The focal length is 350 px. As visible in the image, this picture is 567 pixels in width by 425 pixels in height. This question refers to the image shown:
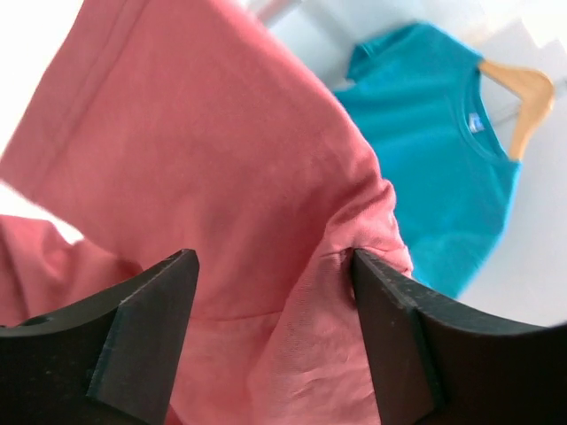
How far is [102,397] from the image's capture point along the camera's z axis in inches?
2.88

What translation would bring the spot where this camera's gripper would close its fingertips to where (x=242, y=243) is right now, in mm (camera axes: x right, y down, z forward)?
(-14, -5, 10)

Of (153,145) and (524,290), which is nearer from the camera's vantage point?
(153,145)

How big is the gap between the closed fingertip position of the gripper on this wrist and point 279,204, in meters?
0.02

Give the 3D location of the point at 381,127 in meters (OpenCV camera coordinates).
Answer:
(0.187, -0.178, 0.680)

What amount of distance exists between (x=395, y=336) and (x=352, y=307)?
0.161 ft

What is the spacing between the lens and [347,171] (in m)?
0.14

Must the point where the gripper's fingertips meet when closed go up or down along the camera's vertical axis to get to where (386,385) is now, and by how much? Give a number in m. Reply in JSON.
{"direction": "down", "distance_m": 0.033}

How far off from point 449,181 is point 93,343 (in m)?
0.63

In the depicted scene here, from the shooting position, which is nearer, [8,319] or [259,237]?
[259,237]

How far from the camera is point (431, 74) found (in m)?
0.64

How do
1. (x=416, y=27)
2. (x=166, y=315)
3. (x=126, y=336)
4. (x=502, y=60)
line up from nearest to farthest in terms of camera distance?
1. (x=126, y=336)
2. (x=166, y=315)
3. (x=416, y=27)
4. (x=502, y=60)

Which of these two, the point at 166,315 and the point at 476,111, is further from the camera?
the point at 476,111

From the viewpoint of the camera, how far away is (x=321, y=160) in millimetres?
142

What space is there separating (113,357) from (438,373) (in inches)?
2.74

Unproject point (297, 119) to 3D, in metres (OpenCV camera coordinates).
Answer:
(0.005, -0.041, 0.143)

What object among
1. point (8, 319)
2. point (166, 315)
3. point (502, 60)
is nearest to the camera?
point (166, 315)

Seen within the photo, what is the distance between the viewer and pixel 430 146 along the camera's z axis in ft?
2.04

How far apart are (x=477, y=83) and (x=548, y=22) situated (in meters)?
0.26

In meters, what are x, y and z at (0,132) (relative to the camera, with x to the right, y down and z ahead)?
(-0.259, -0.077, 0.311)

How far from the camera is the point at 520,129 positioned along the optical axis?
1.830ft

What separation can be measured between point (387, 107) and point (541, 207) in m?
0.36

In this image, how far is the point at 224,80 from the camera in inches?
5.87

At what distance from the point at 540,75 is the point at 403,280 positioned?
0.62 metres

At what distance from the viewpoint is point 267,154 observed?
15.0 centimetres

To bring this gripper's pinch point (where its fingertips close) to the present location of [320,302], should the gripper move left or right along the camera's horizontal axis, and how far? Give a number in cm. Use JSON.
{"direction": "right", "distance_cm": 1.9}

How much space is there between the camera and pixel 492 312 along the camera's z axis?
704 millimetres
